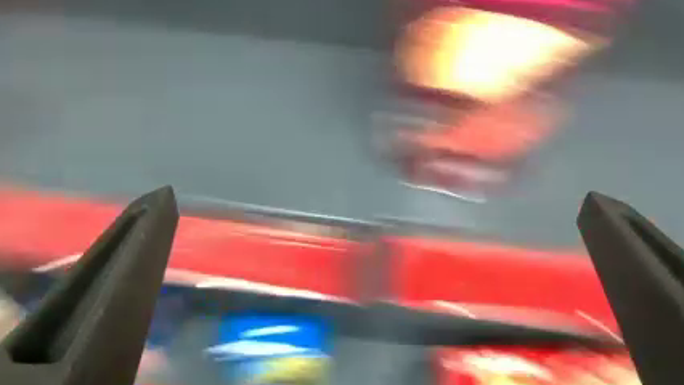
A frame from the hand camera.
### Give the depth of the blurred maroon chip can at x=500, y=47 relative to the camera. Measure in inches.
8.4 inches

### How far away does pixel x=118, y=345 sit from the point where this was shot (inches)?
3.5 inches

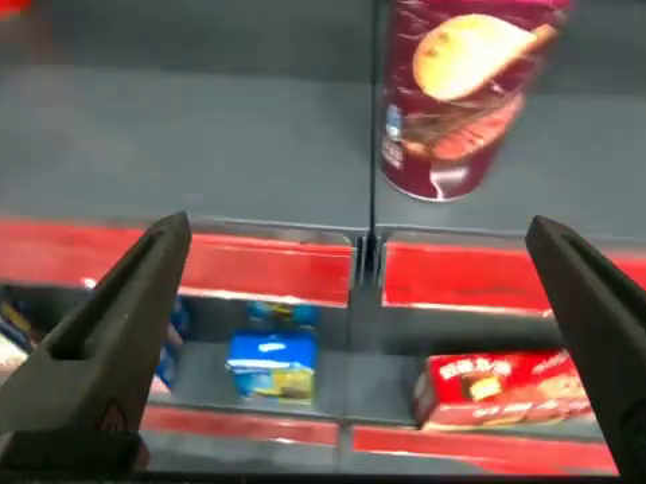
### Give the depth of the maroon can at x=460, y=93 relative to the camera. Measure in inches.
8.1 inches

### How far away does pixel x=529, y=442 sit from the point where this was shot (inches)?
22.0 inches

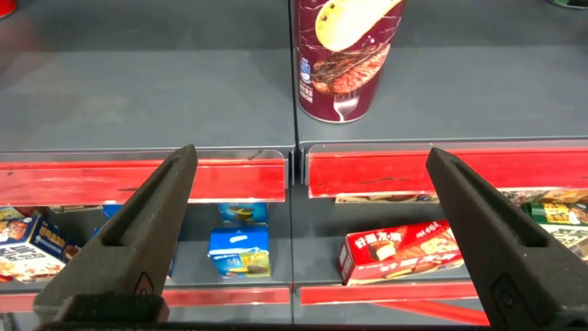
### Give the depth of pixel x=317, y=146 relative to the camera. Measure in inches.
9.6 inches

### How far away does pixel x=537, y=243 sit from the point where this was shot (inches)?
3.1 inches

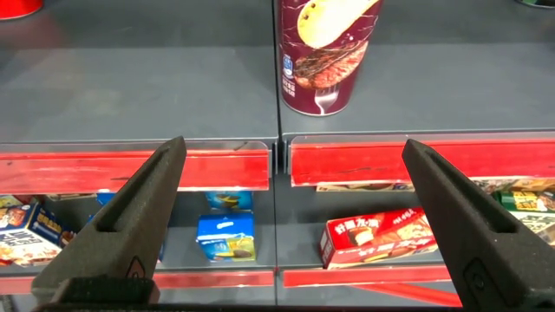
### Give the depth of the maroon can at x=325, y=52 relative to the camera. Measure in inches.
8.3 inches

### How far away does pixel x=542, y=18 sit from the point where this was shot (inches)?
14.0 inches

